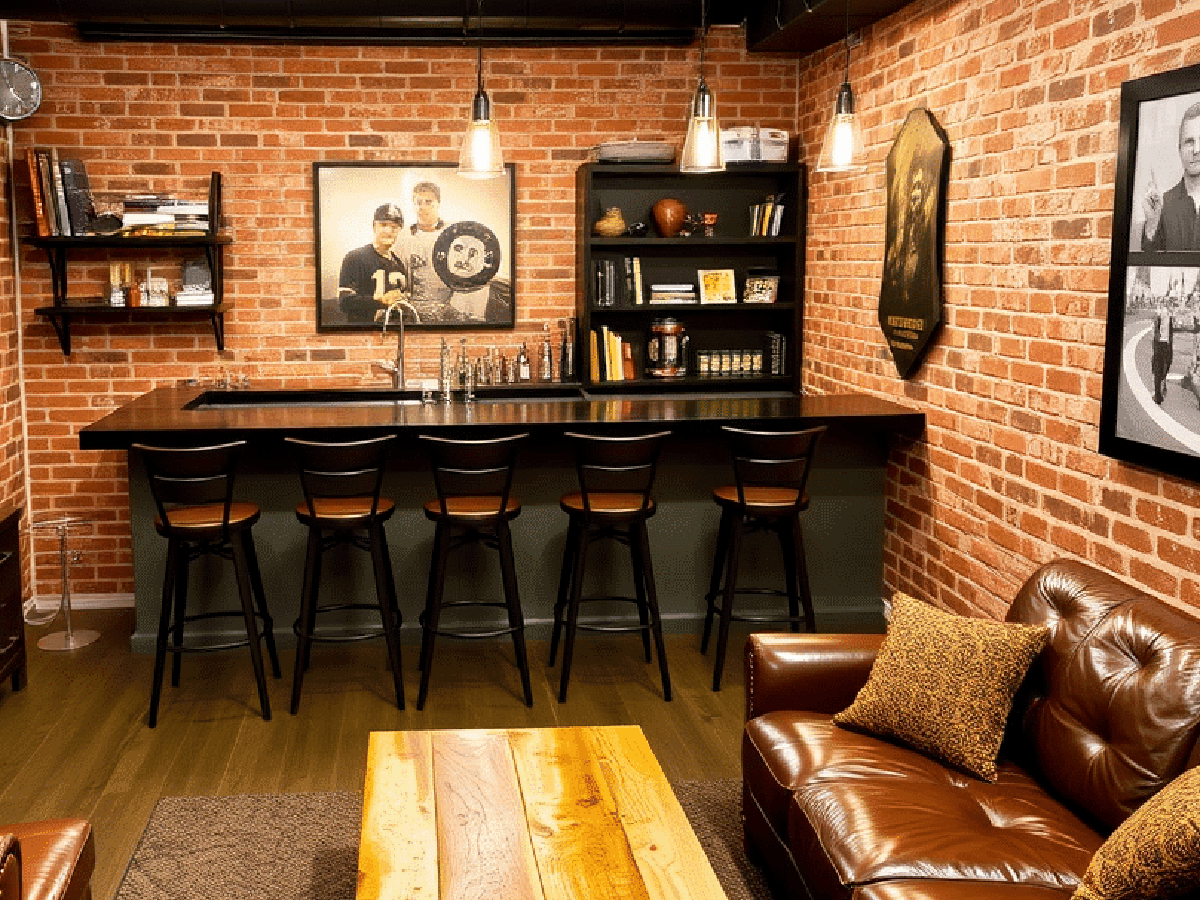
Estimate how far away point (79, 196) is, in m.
5.148
